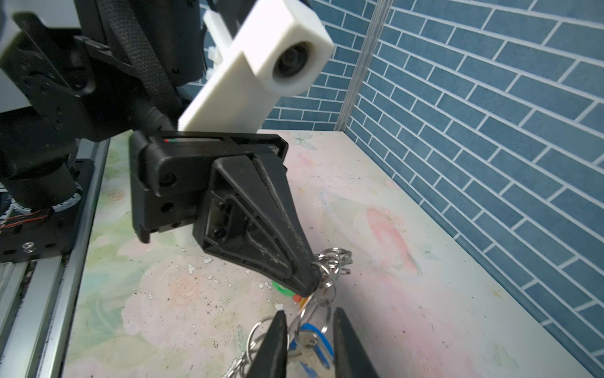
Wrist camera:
foreground pick, the spot at pixel (438, 284) vs the spot at pixel (279, 79): The spot at pixel (279, 79)
the spot at pixel (104, 66) camera depth: 5 inches
sensor-to-spot at pixel (227, 333) distance: 11 inches
estimated depth of the spot at pixel (146, 134): 4 inches
